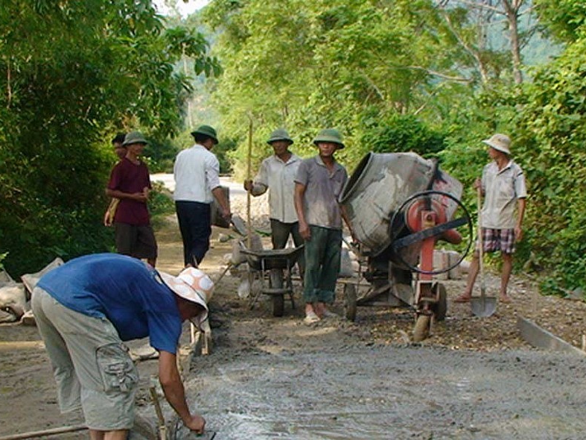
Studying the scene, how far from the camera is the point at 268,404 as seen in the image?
5034mm

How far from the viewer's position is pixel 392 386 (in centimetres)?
538

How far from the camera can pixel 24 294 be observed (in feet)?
28.4

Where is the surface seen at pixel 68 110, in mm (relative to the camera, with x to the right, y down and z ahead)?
(-2993, -1452, 10934)

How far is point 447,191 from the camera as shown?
769cm

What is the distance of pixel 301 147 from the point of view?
28.1 m

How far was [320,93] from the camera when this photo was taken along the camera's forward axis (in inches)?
1098

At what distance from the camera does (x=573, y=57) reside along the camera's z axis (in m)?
11.6

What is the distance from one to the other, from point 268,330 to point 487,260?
5333 millimetres

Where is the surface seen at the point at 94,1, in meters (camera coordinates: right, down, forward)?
(-1.60, -1.76, 6.63)

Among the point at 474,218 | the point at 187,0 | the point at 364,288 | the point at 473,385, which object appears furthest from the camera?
the point at 474,218

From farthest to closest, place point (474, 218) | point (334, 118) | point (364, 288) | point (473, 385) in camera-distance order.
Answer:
point (334, 118), point (474, 218), point (364, 288), point (473, 385)

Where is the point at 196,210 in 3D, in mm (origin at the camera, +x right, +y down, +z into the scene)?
(-1025, -99, 8780)

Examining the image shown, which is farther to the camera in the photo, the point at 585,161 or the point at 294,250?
the point at 585,161

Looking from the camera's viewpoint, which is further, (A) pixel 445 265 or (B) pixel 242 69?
(B) pixel 242 69

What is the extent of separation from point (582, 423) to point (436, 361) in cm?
172

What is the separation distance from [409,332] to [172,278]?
4173 mm

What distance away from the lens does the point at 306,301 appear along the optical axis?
27.5ft

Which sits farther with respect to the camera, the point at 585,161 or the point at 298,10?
the point at 298,10

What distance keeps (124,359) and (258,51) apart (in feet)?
85.4

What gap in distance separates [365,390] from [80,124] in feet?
23.5

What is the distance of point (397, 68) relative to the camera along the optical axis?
2328 cm

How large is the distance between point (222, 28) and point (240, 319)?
1224 inches
